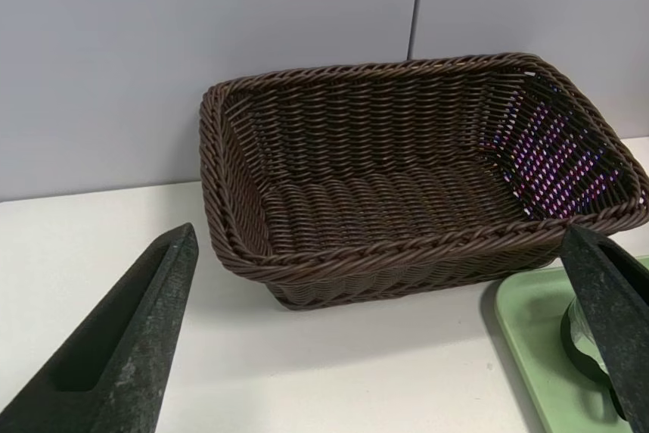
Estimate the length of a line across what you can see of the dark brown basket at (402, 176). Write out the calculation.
Actual size ≈ 29.7 cm
Opposite edges: (205, 201), (624, 146)
Size in pixels = √((624 - 205)² + (201 - 146)²) = 423 px
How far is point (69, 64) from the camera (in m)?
0.363
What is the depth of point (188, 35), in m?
0.363
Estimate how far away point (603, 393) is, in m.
0.335
